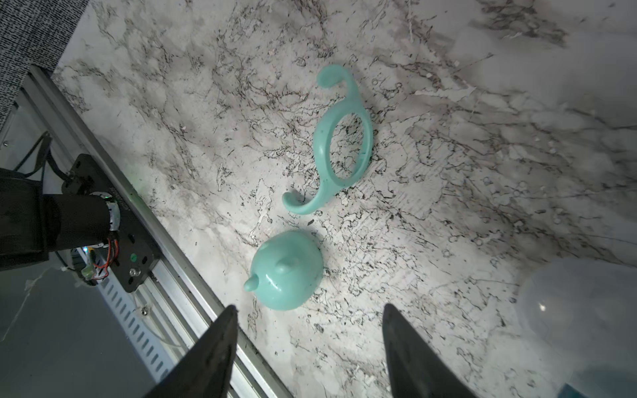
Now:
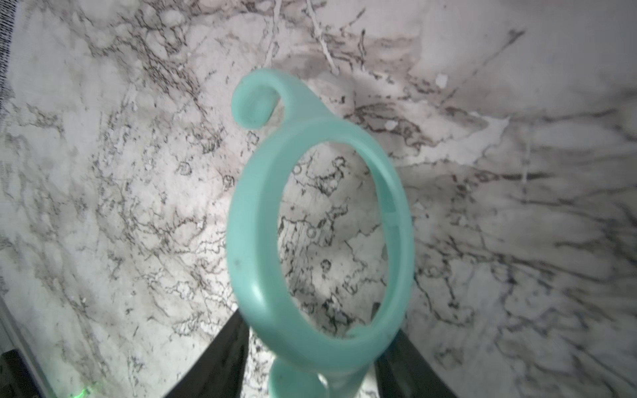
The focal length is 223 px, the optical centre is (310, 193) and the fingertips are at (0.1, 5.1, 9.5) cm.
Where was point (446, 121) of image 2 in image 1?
[452, 81]
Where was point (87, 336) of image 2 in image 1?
[181, 152]
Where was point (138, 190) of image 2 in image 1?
[258, 65]
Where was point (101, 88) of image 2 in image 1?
out of view
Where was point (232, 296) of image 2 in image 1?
[313, 140]
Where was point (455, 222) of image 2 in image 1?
[440, 124]
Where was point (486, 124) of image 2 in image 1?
[467, 87]
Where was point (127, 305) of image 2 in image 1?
[227, 136]
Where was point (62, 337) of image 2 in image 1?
[153, 150]
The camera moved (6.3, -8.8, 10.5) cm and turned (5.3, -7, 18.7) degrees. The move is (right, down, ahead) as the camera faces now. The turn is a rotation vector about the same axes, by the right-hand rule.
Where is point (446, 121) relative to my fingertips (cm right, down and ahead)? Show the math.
Match in image 1: (452, 81)
Lens distortion: small, but non-square pixels can throw off triangulation
Depth ≈ 8.6 cm
Right of the camera ≈ 5.3 cm
Down from the camera ≈ -2.6 cm
From the fingertips = (right, down, depth) - fingertips = (5.3, -2.6, 8.6) - (0.1, 5.1, 9.5) = (5.2, -7.7, -0.9) cm
Would closing now pinch that exact spot? no
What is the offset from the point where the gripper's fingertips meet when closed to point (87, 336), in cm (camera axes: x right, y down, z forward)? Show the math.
Match in image 1: (181, 152)
Lens distortion: small
Corrected for the turn = (181, 152) rotated by (-5.3, 7, -18.7) degrees = (213, 211)
Parallax in x = 213 - 87 = 126 px
Pixels from centre = 213 - 310 = -97 px
Depth = (focal length × move right - pixels from centre × move ahead) / parallax = (223 × 6.3 - (-97) × 10.5) / 126 = (1404.9 - (-1018.5)) / 126 = 2423.4 / 126 = 19.2 cm
Right of the camera ≈ -19.2 cm
Down from the camera ≈ 11.6 cm
From the fingertips = (right, down, depth) - fingertips = (-19.2, 11.6, 19.2) - (0.1, 5.1, 9.5) = (-19.3, 6.5, 9.7) cm
Would closing now pinch that exact spot? no
